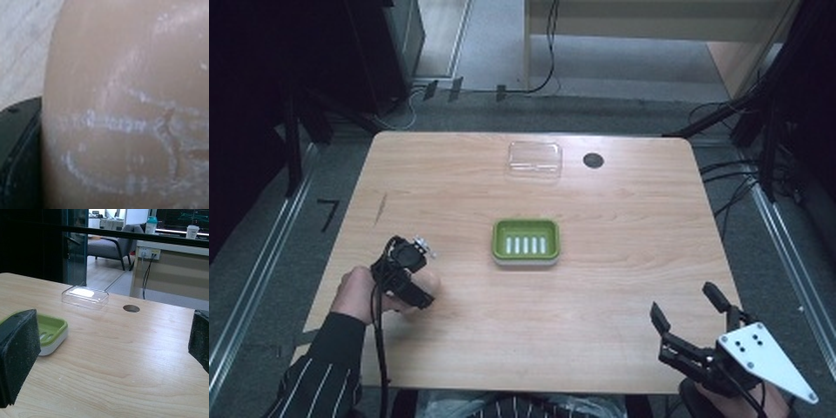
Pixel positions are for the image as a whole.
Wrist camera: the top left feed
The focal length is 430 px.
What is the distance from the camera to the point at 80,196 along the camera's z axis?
0.233 ft

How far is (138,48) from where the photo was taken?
6.3cm

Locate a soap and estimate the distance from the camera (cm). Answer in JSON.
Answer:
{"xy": [182, 144], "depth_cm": 6.7}

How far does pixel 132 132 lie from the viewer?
66 millimetres

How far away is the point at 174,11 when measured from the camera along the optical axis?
6.4 centimetres

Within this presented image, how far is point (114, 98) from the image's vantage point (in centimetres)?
6.5

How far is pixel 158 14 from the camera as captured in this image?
64mm

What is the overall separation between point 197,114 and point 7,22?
0.07 m

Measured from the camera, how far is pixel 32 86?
0.12 m

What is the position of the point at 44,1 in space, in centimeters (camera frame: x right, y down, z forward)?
(-1.6, -2.9, 12.2)

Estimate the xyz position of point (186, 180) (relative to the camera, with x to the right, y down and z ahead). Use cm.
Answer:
(1.3, 1.2, 6.8)

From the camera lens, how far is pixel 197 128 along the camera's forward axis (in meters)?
0.07

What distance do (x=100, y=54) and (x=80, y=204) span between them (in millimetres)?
25
